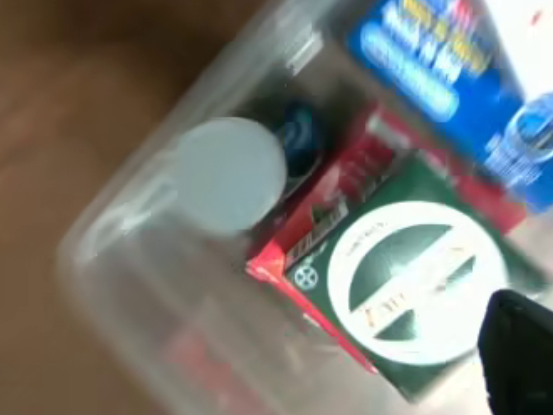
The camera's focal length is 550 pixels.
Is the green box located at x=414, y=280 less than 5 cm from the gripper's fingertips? no
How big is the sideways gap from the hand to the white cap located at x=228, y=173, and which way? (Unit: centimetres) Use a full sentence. Compared with the fingertips, the white cap located at x=228, y=173 sits off to the side by 0.6 cm to the right.
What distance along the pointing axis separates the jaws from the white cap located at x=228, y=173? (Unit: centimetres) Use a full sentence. Only counting the approach direction, the white cap located at x=228, y=173 is forward of the fingertip plane by 5.5 cm.
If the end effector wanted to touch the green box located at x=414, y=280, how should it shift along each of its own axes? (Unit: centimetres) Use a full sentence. Using the gripper's own axes, the move from the fingertips to the green box located at x=414, y=280 is 7.0 cm to the right, 5.3 cm down and 7.1 cm forward.
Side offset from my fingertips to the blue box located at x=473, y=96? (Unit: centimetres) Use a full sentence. To line the gripper up with the blue box located at x=473, y=96, it needs to move 10.1 cm to the right.
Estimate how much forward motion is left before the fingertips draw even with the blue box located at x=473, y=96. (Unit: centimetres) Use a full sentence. The forward offset of the blue box located at x=473, y=96 from the gripper's fingertips along the tool axis is 12.0 cm.
